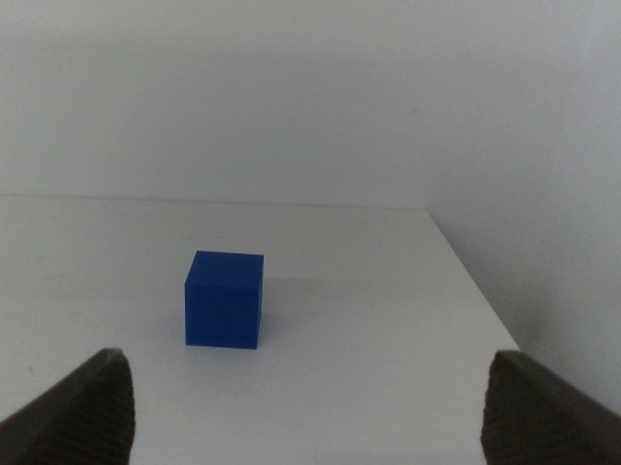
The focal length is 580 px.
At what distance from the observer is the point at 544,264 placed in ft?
2.276

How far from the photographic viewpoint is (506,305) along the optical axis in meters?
0.762

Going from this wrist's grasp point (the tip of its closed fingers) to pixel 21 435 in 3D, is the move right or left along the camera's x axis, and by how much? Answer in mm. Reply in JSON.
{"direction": "left", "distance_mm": 41}

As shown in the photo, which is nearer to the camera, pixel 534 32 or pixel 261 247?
pixel 261 247

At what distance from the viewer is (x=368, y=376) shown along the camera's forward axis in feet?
1.334

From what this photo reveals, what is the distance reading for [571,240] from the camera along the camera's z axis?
2.105 ft

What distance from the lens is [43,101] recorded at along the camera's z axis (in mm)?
596

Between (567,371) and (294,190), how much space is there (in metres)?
0.349

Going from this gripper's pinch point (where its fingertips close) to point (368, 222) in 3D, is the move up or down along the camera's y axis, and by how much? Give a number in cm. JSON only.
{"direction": "up", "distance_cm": 4.2}

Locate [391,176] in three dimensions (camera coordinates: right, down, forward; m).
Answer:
(0.092, -0.064, 0.669)

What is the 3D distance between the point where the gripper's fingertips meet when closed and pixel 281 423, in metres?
0.254

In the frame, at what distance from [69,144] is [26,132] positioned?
0.044m

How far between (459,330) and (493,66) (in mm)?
303

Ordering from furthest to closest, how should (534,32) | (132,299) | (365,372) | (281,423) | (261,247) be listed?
(534,32) > (261,247) > (132,299) > (365,372) > (281,423)

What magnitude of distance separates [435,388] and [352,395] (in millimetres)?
60

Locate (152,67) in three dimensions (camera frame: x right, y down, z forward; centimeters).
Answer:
(-16.2, -16.8, 59.2)

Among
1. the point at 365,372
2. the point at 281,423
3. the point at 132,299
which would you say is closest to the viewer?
the point at 281,423

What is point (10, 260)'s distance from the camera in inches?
19.34

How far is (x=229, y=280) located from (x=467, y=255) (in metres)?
0.409

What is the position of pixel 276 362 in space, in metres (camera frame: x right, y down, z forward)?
(-0.024, 0.090, 0.407)

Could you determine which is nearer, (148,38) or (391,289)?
(391,289)

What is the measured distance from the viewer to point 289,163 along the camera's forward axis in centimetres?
65.0

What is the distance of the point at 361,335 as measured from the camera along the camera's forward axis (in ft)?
1.474

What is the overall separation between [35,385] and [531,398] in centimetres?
33.7

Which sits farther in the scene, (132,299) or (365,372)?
(132,299)

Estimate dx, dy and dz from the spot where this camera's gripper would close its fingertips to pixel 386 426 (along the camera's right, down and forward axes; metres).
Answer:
(0.046, 0.089, 0.247)

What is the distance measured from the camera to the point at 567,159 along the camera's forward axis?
2.147 feet
